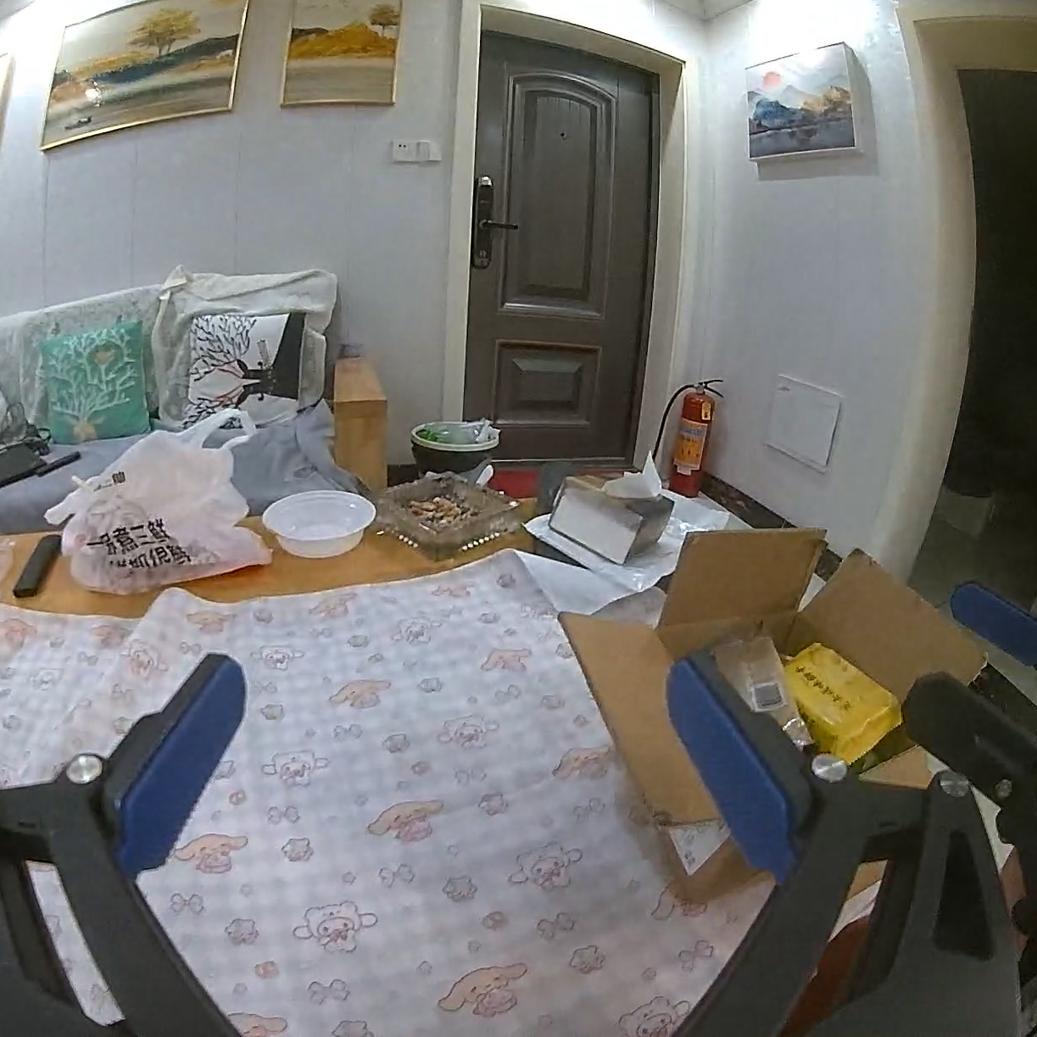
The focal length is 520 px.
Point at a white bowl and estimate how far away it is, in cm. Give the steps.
Location: (320, 522)
Edges: (266, 527), (372, 522)
Apparent span = sqrt((372 - 266)^2 + (527 - 522)^2) = 106 px
Real span: about 13.3 cm
Distance from the camera = focal length * real span / apparent span = 520 * 13.3 / 106 = 65.2 cm
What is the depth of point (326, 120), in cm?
140.8
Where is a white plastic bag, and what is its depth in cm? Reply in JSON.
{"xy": [163, 521], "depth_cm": 46.1}
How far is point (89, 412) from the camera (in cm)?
132.7
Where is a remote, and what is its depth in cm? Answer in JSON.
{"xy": [36, 567], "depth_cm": 51.6}
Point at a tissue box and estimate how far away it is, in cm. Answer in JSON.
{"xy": [608, 516], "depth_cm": 54.4}
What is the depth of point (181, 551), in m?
0.486
